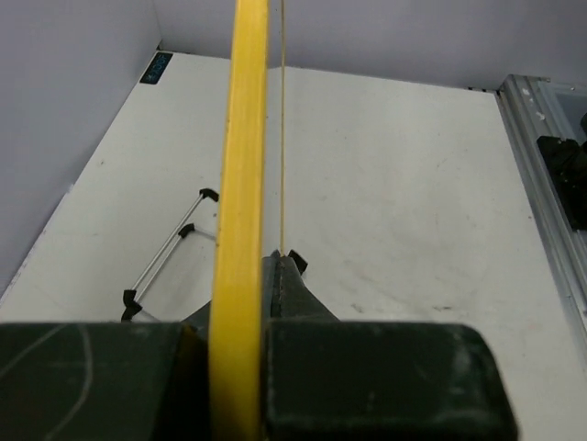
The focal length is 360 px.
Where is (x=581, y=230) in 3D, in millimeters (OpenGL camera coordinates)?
(451, -9, -545)

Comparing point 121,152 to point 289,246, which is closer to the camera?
point 289,246

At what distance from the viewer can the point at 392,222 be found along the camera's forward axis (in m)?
0.532

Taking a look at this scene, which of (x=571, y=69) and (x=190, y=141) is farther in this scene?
(x=571, y=69)

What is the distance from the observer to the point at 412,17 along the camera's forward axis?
2.281 ft

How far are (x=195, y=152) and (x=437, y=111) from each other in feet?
1.509

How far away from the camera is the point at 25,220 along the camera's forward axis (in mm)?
461

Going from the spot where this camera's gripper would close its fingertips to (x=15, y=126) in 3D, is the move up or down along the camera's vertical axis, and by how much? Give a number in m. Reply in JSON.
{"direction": "up", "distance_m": 0.133}

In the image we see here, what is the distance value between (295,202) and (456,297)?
0.255m

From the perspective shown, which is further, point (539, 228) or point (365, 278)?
point (539, 228)

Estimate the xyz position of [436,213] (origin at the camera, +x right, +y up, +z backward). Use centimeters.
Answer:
(22.8, 1.6, -54.6)

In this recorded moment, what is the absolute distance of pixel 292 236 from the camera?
1.663 ft

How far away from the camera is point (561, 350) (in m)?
0.438

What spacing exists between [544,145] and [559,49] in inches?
9.57

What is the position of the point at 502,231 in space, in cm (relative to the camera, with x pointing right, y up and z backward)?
(32.3, -1.2, -53.5)

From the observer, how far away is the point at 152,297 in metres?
0.444

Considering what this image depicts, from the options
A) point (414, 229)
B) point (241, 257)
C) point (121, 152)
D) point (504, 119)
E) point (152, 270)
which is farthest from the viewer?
point (504, 119)

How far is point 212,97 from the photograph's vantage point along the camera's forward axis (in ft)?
2.190

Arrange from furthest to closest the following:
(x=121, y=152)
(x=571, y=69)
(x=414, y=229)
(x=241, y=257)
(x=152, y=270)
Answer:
(x=571, y=69) > (x=121, y=152) > (x=414, y=229) > (x=152, y=270) > (x=241, y=257)

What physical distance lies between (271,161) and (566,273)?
461 millimetres

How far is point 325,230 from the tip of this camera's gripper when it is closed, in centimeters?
37.2

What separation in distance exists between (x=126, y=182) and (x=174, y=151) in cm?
9.3

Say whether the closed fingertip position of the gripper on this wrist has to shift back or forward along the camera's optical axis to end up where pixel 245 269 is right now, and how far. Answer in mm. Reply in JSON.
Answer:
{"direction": "back", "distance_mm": 87}

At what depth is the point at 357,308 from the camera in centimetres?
45.3

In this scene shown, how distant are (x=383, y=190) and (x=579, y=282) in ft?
0.977

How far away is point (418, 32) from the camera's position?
715 mm

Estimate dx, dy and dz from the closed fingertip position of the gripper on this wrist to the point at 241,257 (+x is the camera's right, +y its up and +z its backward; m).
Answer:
(-0.003, 0.011, 0.086)
